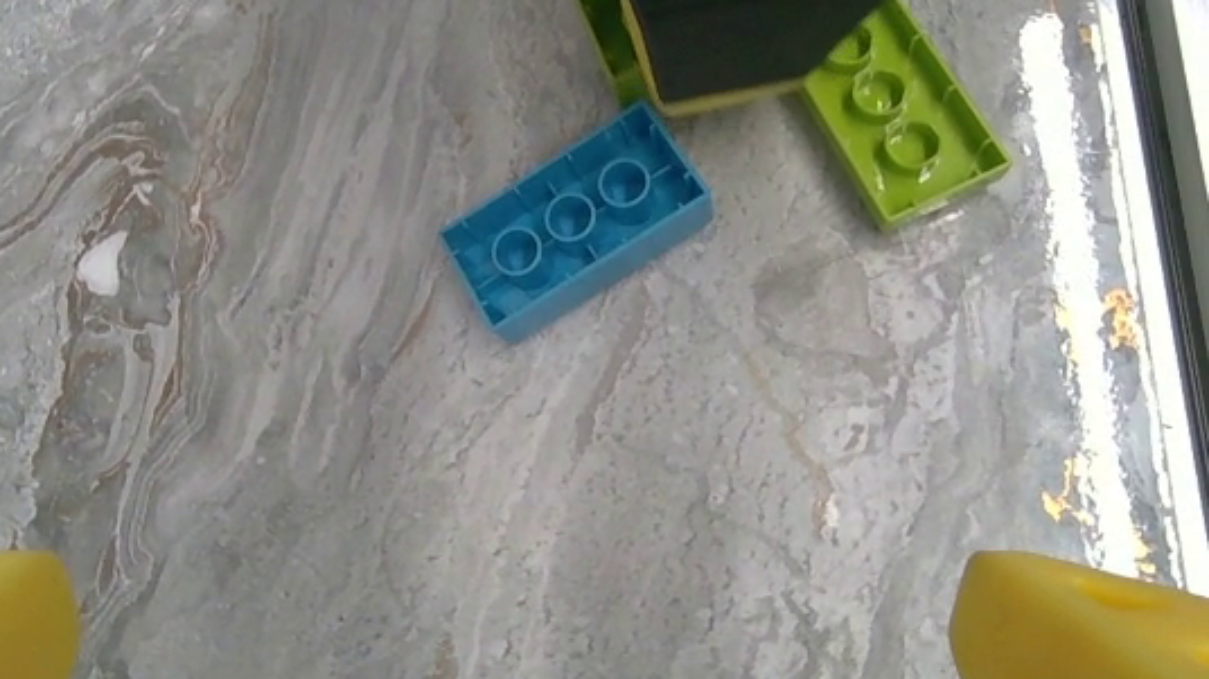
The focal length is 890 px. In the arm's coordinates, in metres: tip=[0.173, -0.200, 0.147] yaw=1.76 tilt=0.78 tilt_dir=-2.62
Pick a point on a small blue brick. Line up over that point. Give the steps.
Small blue brick: at (625, 197)
Going straight down, the gripper lands at: (681, 561)
Offset right in the picture ≈ -0.007 m
Offset up in the picture ≈ 0.090 m
Picture right, in the arm's axes = (cos(yaw), sin(yaw)) = (cos(1.76), sin(1.76)) = (-0.188, 0.982)
Picture up, in the arm's axes = (-sin(yaw), cos(yaw)) = (-0.982, -0.188)
Move = offset right × picture right + offset up × picture up = -0.007 × (-0.188, 0.982) + 0.090 × (-0.982, -0.188) = (-0.087, -0.024) m
Goal = tip + move = (0.173, -0.200) + (-0.087, -0.024) = (0.086, -0.224) m
Distance to move = √((-0.087)² + (-0.024)²) = 0.090 m
Lined up before the move (within 0.02 m)? 0.090 ≥ 0.02, so no
